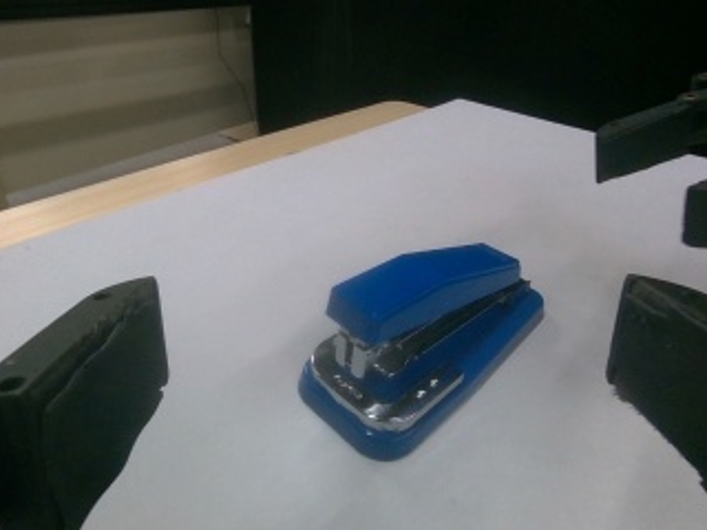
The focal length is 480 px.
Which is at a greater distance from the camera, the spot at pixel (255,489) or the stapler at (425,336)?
The stapler at (425,336).
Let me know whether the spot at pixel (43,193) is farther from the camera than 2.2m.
No.
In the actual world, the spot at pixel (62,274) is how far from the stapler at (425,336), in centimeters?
20.2cm.
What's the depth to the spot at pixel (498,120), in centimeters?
54.9cm.
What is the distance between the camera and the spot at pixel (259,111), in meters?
1.567m.
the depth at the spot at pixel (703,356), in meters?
0.066m.
